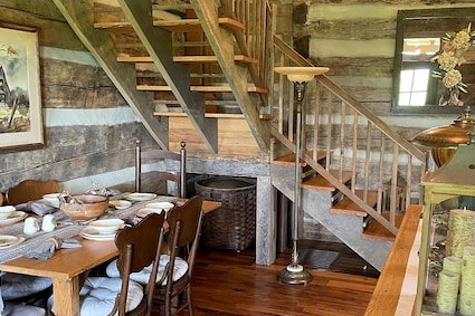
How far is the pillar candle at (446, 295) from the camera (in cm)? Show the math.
Edge pixels: (449, 271), (444, 313)
True size ≈ 11.3 cm
Apparent size = √((449 − 444)² + (313 − 271)²) = 42 px
Focal length ≈ 520 px
Distance from the camera = focal length × true size / apparent size = 520 × 11.3 / 42 = 139.9 cm
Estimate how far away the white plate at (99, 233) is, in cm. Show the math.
Edge pixels: (79, 233), (116, 235)
True size ≈ 17.9 cm
Apparent size = √((116 − 79)² + (235 − 233)²) = 37 px
Distance from the camera = focal length × true size / apparent size = 520 × 17.9 / 37 = 251.6 cm
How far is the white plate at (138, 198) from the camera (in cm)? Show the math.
Edge pixels: (124, 197), (157, 195)
True size ≈ 21.9 cm
Apparent size = √((157 − 124)² + (197 − 195)²) = 33 px
Distance from the camera = focal length × true size / apparent size = 520 × 21.9 / 33 = 345.1 cm
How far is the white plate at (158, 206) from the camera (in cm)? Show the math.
Edge pixels: (145, 206), (174, 206)
True size ≈ 17.8 cm
Apparent size = 174 − 145 = 29 px
Distance from the camera = focal length × true size / apparent size = 520 × 17.8 / 29 = 319.2 cm
